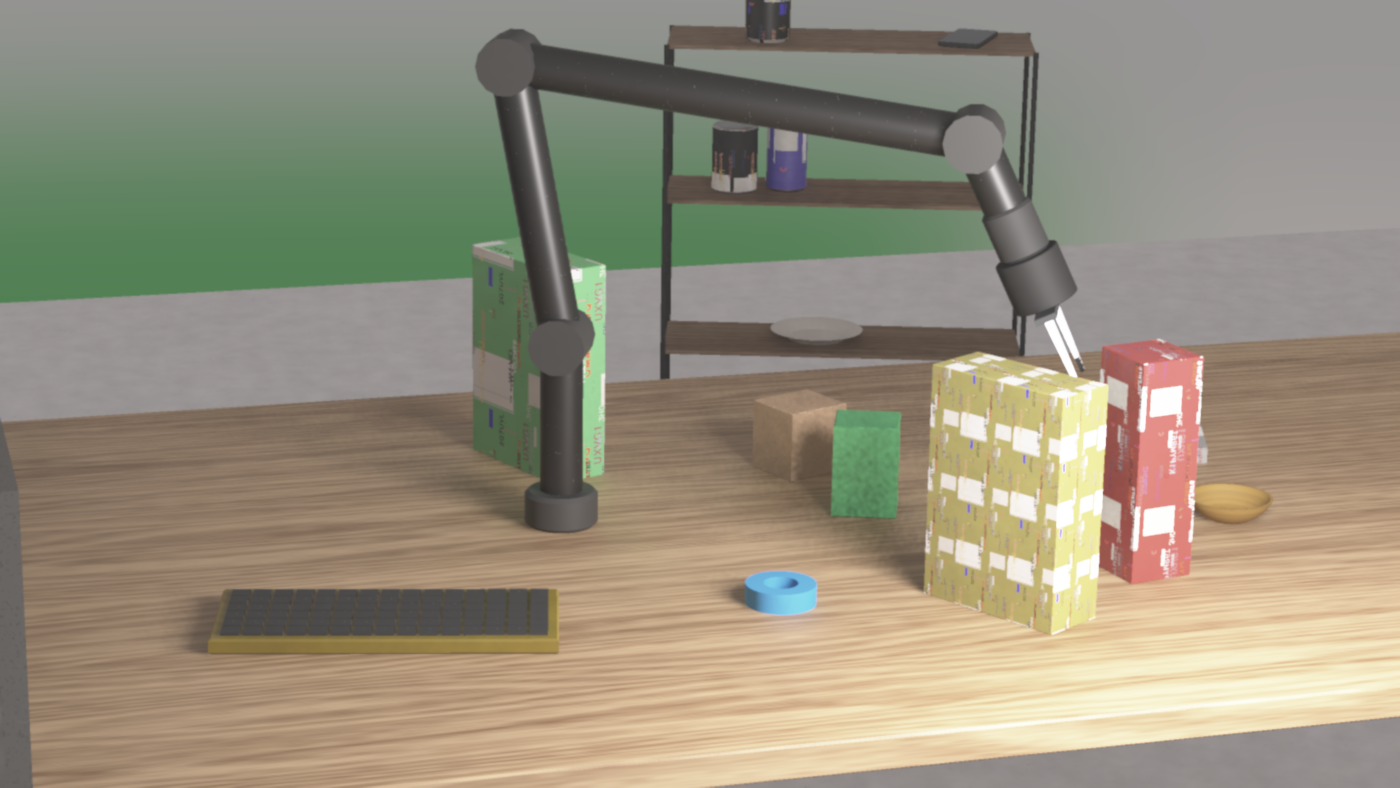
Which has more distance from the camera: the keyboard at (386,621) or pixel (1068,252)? Looks like pixel (1068,252).
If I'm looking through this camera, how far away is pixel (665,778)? 2.44 m, roughly.
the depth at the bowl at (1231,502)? Around 3.06 m.
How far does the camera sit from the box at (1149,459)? Somewhere near 2.82 m.
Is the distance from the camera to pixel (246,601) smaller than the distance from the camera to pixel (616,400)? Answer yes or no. yes
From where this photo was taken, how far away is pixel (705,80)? That's 2.84 m.
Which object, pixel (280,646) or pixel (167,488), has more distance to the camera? Pixel (167,488) is the farther one.
